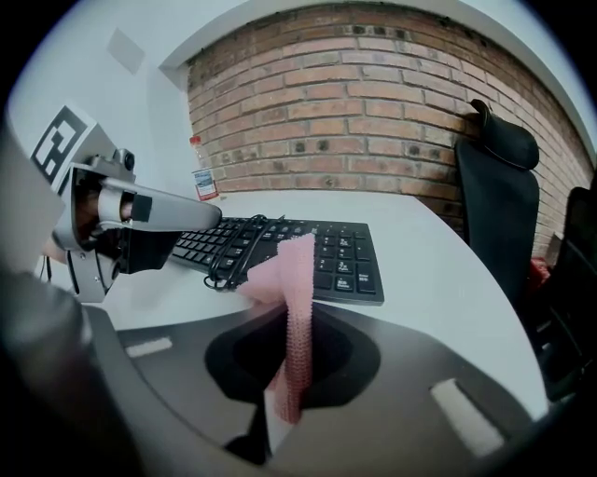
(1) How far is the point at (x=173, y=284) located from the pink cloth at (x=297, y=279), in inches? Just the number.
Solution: 7.4
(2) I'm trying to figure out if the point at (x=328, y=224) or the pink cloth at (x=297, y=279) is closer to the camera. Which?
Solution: pink cloth at (x=297, y=279)
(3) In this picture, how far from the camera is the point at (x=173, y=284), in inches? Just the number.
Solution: 5.9
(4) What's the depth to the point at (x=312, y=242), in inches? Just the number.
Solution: 4.2
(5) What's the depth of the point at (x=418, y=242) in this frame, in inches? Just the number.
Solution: 7.4
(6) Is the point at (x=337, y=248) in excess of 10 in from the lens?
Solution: No.
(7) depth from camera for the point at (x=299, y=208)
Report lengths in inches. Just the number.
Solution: 13.4
